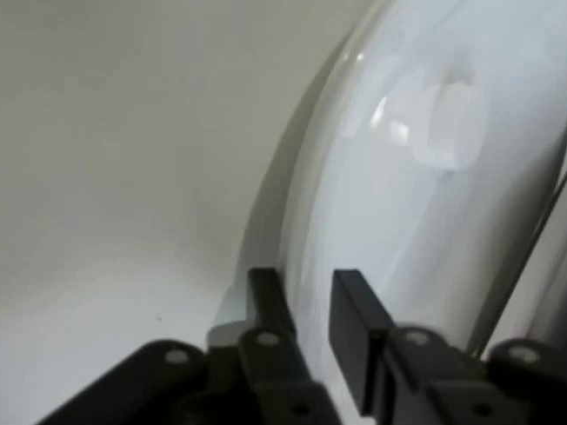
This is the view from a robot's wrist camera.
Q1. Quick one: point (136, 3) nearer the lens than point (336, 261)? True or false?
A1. True.

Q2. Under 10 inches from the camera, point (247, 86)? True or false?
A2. True.

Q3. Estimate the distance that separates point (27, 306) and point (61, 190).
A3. ~1.0 inches.

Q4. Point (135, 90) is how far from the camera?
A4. ~5.4 inches.

